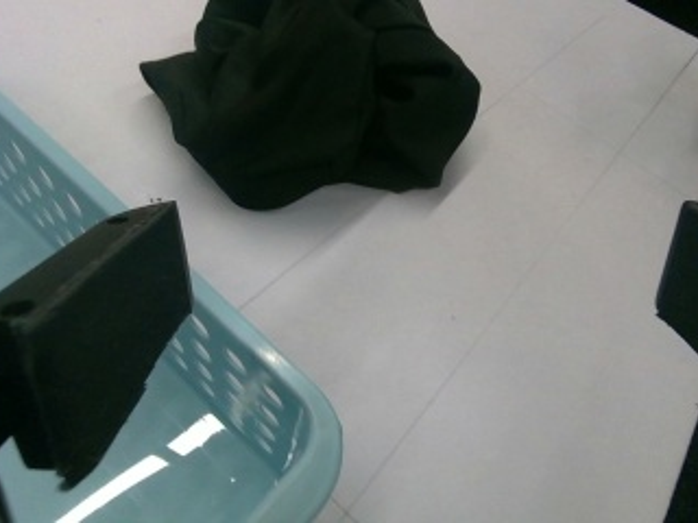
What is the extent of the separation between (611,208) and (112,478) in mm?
307

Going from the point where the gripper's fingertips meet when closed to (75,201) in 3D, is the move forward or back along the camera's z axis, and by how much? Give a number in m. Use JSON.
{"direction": "forward", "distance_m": 0.051}

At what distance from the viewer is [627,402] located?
22.2 centimetres

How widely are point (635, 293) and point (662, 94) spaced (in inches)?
9.12

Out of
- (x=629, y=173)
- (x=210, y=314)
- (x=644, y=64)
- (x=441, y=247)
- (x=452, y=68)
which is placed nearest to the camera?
(x=210, y=314)

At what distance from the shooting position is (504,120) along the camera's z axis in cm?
33.1

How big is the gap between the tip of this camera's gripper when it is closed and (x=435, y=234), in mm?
160

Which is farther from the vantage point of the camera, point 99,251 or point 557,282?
point 557,282

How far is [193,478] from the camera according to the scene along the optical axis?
0.179 metres

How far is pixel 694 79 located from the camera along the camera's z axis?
16.11 inches

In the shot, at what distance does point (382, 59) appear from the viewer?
0.233 metres

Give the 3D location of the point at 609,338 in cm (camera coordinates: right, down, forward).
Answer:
(14.0, 4.2, 24.1)

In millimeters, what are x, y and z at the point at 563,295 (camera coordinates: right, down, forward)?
(119, 19, 252)

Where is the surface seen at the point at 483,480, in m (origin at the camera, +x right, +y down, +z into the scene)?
(0.056, 0.092, 0.193)

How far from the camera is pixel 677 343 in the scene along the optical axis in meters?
0.245

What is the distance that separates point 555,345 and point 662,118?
259 millimetres

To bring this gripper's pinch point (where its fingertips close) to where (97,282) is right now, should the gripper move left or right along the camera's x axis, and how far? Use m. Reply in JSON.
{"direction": "left", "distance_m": 0.049}

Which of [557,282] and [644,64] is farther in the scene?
[644,64]

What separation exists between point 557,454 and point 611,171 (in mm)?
213

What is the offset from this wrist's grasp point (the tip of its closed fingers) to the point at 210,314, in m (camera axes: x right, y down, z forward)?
(-0.052, 0.019, 0.024)

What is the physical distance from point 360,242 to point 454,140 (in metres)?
0.077

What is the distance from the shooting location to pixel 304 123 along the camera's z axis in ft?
0.732

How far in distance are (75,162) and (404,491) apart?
0.165 meters

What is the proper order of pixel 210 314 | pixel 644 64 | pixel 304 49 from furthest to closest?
1. pixel 644 64
2. pixel 304 49
3. pixel 210 314

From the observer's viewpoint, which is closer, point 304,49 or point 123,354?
point 123,354

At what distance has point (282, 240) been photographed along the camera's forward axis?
0.808 feet

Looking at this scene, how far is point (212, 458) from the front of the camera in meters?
0.184
